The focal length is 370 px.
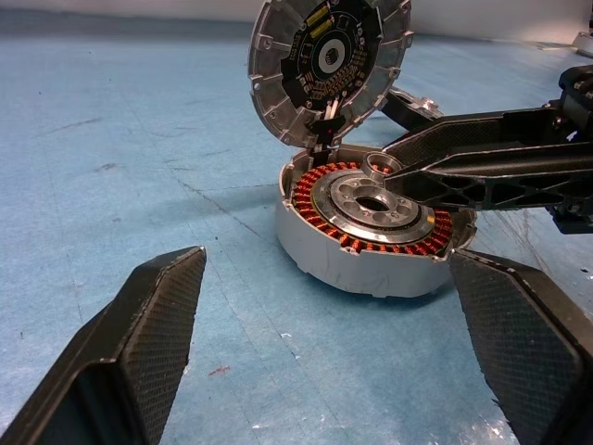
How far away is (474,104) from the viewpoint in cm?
44.2

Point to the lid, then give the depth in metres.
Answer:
(329, 65), 0.175 metres

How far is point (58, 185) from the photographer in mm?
202

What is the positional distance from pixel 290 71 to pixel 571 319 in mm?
143

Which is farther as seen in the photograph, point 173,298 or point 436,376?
point 436,376

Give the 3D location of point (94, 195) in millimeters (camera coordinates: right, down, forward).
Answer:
(-110, -17, 200)

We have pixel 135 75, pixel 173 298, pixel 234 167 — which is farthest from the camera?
pixel 135 75

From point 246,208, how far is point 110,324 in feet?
0.48

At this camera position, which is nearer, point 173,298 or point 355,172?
point 173,298

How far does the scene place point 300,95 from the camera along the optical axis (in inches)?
6.96

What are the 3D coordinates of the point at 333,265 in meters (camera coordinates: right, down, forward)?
(0.015, 0.016, 0.147)

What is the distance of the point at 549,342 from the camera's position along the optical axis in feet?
0.20

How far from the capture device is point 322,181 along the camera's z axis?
0.18m

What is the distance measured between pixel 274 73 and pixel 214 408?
134 mm

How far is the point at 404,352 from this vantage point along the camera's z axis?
148 millimetres

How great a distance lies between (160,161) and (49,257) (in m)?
0.10

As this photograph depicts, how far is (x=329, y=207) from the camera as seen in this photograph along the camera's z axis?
166 mm

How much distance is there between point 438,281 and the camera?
15.6 cm
